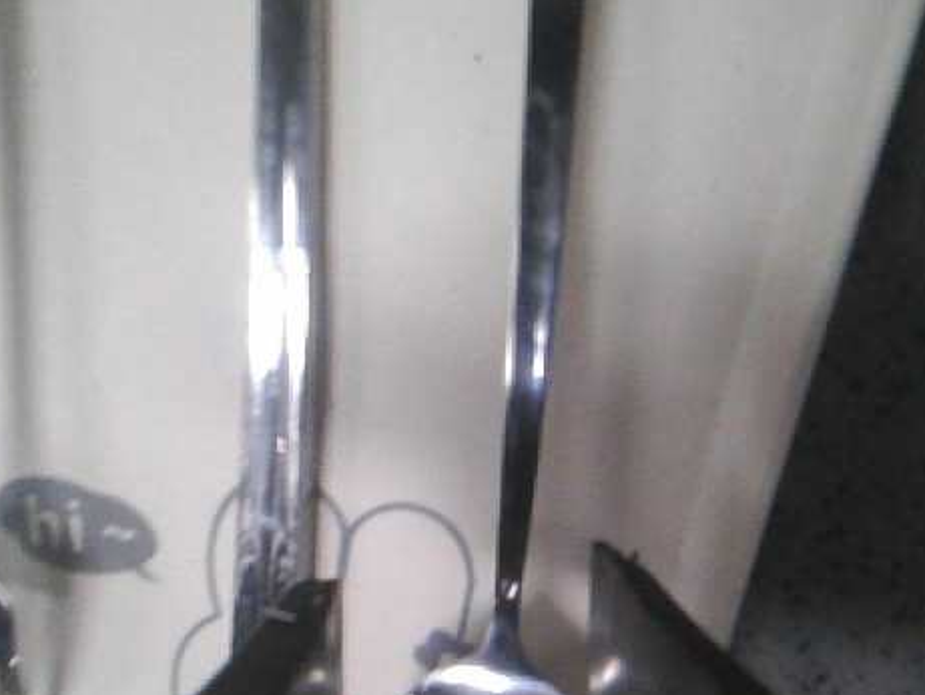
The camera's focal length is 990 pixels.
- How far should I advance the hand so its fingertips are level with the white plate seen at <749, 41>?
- Moving straight along its axis, the tool tip reaches the level of the white plate seen at <749, 41> after 43 mm.
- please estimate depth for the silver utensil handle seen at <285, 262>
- The image puts the silver utensil handle seen at <285, 262> at a depth of 158 mm.
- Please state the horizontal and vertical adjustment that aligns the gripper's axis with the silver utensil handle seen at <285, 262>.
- To center the silver utensil handle seen at <285, 262> on the tool axis, the gripper moves 30 mm left and 33 mm up.
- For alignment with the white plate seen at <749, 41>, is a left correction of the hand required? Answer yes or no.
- no
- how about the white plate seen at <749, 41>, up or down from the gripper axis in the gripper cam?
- From the wrist cam's viewpoint, getting the tool on the white plate seen at <749, 41> means going up.
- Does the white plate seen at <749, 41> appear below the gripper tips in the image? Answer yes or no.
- No.
